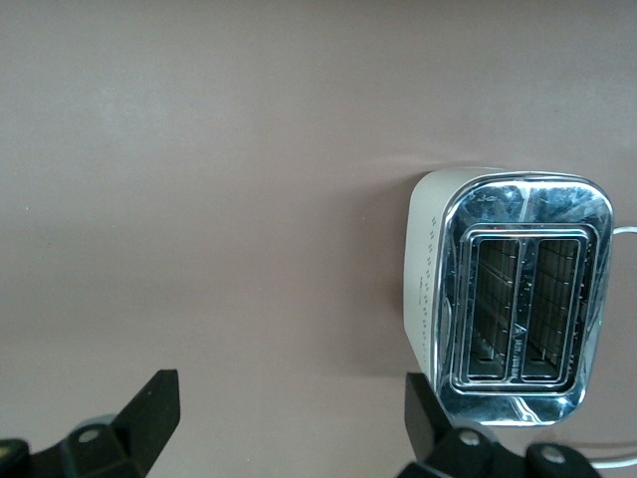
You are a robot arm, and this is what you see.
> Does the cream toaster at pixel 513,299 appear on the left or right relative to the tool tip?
Right.
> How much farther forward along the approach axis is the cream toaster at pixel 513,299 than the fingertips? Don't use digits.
Nineteen centimetres.
